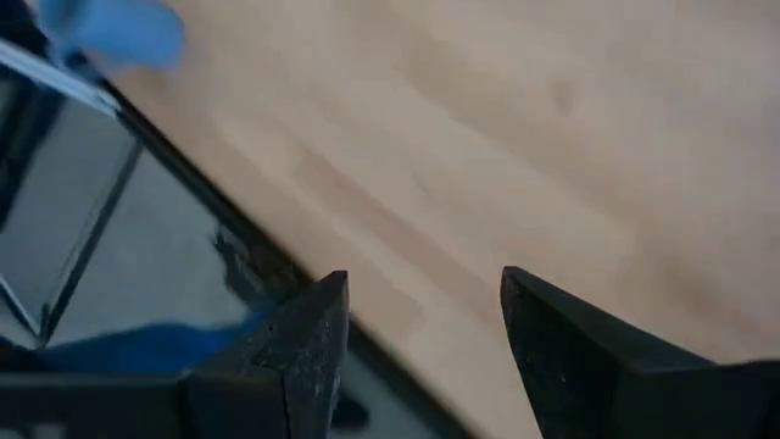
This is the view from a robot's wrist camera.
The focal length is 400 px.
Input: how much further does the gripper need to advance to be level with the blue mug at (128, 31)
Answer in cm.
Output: Close to 33.6 cm.
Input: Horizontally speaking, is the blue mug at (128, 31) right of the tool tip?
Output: no
